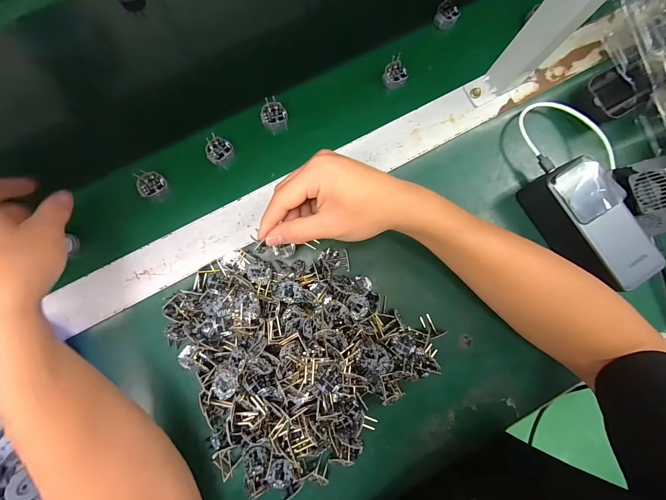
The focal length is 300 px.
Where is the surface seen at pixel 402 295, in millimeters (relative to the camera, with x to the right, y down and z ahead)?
(75, 49, 319)

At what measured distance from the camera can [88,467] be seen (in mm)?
209

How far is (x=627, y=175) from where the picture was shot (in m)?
0.294

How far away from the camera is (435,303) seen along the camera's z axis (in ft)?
1.038

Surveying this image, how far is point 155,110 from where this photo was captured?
27.51 inches

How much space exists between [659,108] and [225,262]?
470 millimetres

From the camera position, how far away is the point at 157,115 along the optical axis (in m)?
0.707

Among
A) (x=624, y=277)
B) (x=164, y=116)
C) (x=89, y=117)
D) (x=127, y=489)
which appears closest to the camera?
(x=127, y=489)

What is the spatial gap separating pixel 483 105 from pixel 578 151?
0.120 metres

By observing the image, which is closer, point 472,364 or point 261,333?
point 261,333

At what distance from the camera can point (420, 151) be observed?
0.333m

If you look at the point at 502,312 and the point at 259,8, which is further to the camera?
the point at 259,8

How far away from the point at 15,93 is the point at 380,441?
1.136 meters

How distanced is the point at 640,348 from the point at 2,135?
1263mm

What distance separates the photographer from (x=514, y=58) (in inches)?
11.86

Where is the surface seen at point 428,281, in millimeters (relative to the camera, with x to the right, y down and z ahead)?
(102, 34, 316)

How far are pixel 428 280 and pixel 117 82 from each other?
3.146 feet

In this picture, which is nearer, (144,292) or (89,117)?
(144,292)

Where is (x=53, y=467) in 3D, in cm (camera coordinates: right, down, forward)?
(-18.7, 14.5, 19.8)

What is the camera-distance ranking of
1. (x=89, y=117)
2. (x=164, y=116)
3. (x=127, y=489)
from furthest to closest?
(x=89, y=117), (x=164, y=116), (x=127, y=489)

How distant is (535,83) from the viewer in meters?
0.344

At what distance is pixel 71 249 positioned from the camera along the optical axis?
318 millimetres

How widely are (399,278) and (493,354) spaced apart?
125mm
